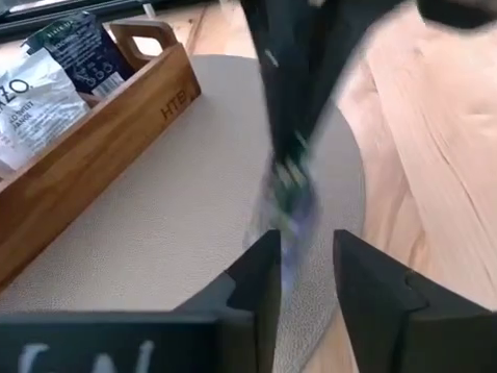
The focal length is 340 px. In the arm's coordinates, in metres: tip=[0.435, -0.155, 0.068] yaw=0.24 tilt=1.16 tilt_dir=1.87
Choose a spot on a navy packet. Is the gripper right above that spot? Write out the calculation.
Navy packet: pixel (79, 47)
Where the gripper would land: (322, 331)
Offset right in the image ≈ -0.167 m
Offset up in the image ≈ 0.204 m
Image right, in the arm's axes = (cos(yaw), sin(yaw)) = (cos(0.24), sin(0.24)) = (0.971, 0.238)
Image up, in the arm's axes = (-sin(yaw), cos(yaw)) = (-0.238, 0.971)
Move = offset right × image right + offset up × image up = -0.167 × (0.971, 0.238) + 0.204 × (-0.238, 0.971) = (-0.211, 0.158) m
New position = tip + move = (0.435, -0.155) + (-0.211, 0.158) = (0.224, 0.003) m
Length of the move = √((-0.211)² + 0.158²) = 0.264 m
Lined up (within 0.02 m)? 0.264 ≥ 0.02, so no
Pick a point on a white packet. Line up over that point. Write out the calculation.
White packet: pixel (19, 97)
Where the gripper would land: (322, 331)
Offset right in the image ≈ -0.172 m
Offset up in the image ≈ 0.126 m
Image right, in the arm's axes = (cos(yaw), sin(yaw)) = (cos(0.24), sin(0.24)) = (0.971, 0.238)
Image up, in the arm's axes = (-sin(yaw), cos(yaw)) = (-0.238, 0.971)
Move = offset right × image right + offset up × image up = -0.172 × (0.971, 0.238) + 0.126 × (-0.238, 0.971) = (-0.197, 0.081) m
New position = tip + move = (0.435, -0.155) + (-0.197, 0.081) = (0.238, -0.074) m
Length of the move = √((-0.197)² + 0.081²) = 0.213 m
Lined up already (within 0.02 m)? 0.213 ≥ 0.02, so no
